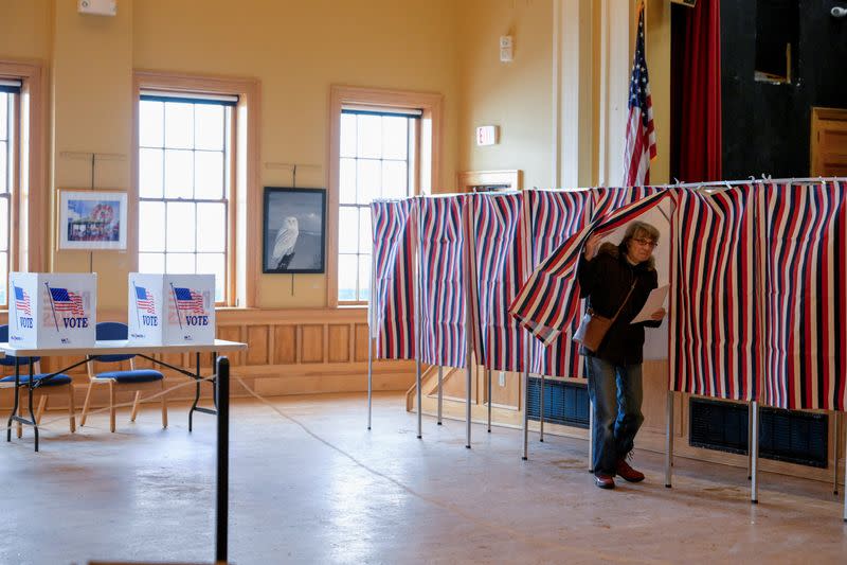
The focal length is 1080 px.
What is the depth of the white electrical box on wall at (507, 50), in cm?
1044.5
